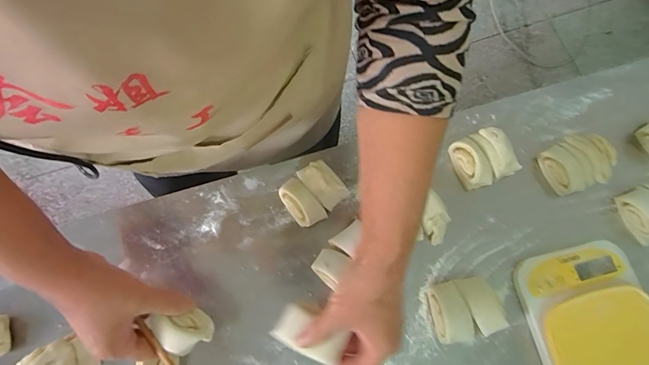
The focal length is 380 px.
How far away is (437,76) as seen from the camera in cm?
28.7

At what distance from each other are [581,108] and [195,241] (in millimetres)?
583

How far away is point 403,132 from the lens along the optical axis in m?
0.300

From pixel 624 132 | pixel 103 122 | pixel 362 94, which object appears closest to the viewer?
pixel 103 122

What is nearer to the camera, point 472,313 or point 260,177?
point 472,313

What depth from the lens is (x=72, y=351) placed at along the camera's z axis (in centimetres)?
43.5

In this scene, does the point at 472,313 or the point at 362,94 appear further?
the point at 472,313

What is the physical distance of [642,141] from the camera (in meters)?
0.543

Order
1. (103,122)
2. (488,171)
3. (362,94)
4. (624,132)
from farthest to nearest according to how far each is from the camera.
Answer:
1. (624,132)
2. (488,171)
3. (362,94)
4. (103,122)

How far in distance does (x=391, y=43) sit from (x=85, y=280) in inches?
12.82

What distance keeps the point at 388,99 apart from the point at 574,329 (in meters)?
0.382

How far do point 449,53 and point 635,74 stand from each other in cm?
49.3

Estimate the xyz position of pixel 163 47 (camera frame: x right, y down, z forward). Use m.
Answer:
(-0.069, -0.058, 0.164)

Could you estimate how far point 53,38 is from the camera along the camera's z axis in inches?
5.45

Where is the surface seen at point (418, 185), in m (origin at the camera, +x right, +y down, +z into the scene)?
(0.076, 0.002, 0.310)

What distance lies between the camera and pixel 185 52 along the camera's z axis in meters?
0.173

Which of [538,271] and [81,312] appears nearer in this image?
[81,312]

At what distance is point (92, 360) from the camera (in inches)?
17.56

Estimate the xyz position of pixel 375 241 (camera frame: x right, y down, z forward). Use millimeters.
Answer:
(43, 49, 320)

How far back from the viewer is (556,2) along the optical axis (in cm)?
145.5

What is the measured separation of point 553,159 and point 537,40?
1.173 metres

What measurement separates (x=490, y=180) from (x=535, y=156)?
0.288 feet

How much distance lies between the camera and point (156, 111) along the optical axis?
0.211 metres
